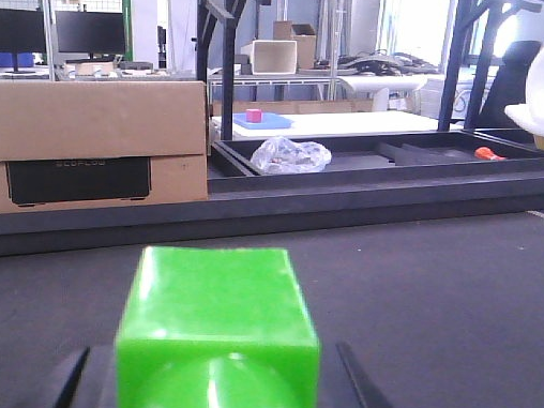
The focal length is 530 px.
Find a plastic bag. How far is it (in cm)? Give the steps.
Location: (277, 155)
Edges: (253, 155), (331, 155)
Apparent size = 331 - 253 = 78 px
Actual size ≈ 26.2 cm
Depth = focal length × actual size / apparent size = 530 × 26.2 / 78 = 178.0 cm
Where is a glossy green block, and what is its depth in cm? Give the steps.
Location: (218, 348)
Edges: (118, 378), (317, 378)
Apparent size = 317 - 118 = 199 px
Actual size ≈ 3.2 cm
Depth = focal length × actual size / apparent size = 530 × 3.2 / 199 = 8.5 cm
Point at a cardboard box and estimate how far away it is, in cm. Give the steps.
Location: (14, 147)
Edges: (62, 83), (68, 208)
Apparent size = √((68 - 62)² + (208 - 83)²) = 125 px
Actual size ≈ 20.9 cm
Depth = focal length × actual size / apparent size = 530 × 20.9 / 125 = 88.6 cm
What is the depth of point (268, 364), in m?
0.086
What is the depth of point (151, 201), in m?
0.956
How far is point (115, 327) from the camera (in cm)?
69.9
